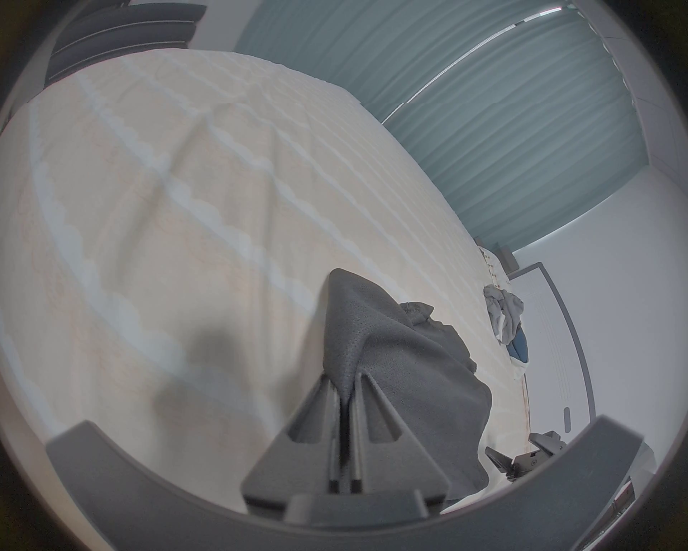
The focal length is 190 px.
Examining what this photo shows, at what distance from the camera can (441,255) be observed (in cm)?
38.4

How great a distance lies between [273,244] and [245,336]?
0.066 meters

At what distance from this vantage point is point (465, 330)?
316mm

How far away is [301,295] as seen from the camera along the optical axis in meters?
0.126

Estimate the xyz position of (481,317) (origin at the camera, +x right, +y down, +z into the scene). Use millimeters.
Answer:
(391, 118, 446)

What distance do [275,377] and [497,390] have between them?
0.575 metres

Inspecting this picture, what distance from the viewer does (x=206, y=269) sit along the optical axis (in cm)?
8.9

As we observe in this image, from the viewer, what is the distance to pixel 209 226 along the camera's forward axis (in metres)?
0.098

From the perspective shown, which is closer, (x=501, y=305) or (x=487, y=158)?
(x=501, y=305)

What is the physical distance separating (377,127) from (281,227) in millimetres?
867

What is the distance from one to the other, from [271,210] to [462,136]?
1631 mm

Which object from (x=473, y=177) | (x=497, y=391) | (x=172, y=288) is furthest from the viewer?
(x=473, y=177)

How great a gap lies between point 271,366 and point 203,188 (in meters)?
0.124

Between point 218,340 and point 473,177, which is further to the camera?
point 473,177

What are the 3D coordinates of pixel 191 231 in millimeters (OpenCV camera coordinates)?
(-89, -26, 89)

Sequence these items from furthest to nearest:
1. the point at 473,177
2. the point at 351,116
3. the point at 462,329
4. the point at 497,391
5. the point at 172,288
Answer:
the point at 473,177 → the point at 351,116 → the point at 497,391 → the point at 462,329 → the point at 172,288

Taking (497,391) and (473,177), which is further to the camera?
(473,177)

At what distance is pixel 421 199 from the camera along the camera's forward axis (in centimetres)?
51.0

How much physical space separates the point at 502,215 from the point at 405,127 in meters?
1.140

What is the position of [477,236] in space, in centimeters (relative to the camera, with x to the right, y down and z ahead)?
(131.4, -38.0, 156.2)

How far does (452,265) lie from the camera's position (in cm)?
42.4

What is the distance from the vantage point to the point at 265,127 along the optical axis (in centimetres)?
17.5

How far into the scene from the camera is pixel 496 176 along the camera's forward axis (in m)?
1.125
